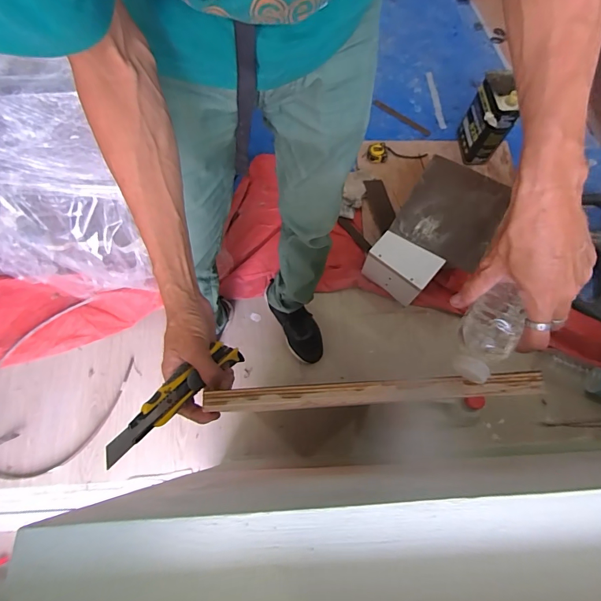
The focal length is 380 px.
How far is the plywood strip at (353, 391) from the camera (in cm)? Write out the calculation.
Edge pixels: (202, 403), (544, 382)
True size parallel to the image plane ~ 34.0 cm
Apparent size = sqrt((544 - 202)**2 + (403 - 382)**2) = 343 px
Distance = focal length * true size / apparent size = 380 * 34.0 / 343 = 37.7 cm
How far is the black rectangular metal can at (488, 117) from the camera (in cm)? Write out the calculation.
Edge pixels: (510, 71), (465, 164)
True size parallel to the image plane ~ 34.9 cm
Apparent size = sqrt((510 - 465)**2 + (164 - 71)**2) = 103 px
Distance = focal length * true size / apparent size = 380 * 34.9 / 103 = 128.8 cm
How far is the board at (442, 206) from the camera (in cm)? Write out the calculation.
Edge pixels: (473, 169), (431, 252)
True size parallel to the image plane ~ 26.8 cm
Apparent size = sqrt((473 - 431)**2 + (252 - 169)**2) = 93 px
Distance = focal length * true size / apparent size = 380 * 26.8 / 93 = 109.5 cm
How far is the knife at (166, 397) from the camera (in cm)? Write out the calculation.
Edge pixels: (105, 456), (238, 349)
True size parallel to the image plane ~ 18.0 cm
Apparent size = sqrt((238 - 105)**2 + (456 - 349)**2) = 171 px
Distance = focal length * true size / apparent size = 380 * 18.0 / 171 = 40.0 cm
